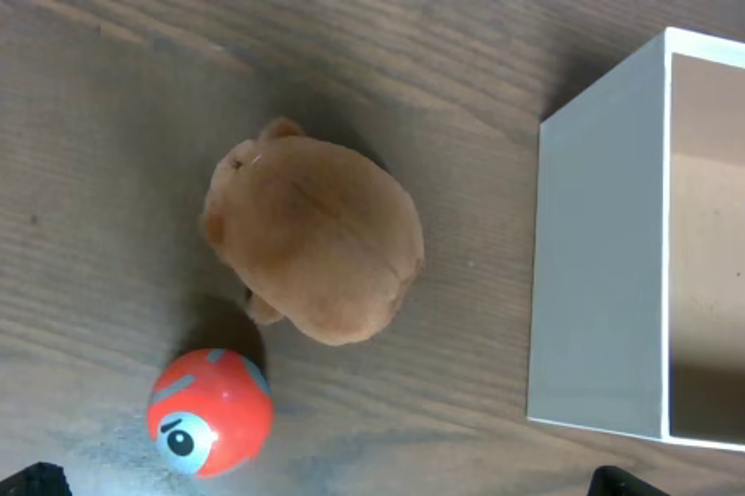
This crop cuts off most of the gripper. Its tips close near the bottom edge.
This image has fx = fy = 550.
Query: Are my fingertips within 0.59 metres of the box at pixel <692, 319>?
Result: yes
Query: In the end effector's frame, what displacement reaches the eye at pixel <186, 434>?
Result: left by 0.056 metres, down by 0.080 metres and forward by 0.112 metres
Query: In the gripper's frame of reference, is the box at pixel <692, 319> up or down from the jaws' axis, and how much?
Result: down by 0.089 metres
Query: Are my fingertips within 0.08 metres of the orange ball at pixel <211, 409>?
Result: no
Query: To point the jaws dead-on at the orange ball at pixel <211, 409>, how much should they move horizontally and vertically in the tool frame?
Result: left by 0.045 metres and down by 0.071 metres
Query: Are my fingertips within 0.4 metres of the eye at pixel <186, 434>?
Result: yes
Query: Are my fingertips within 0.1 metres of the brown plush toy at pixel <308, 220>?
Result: no
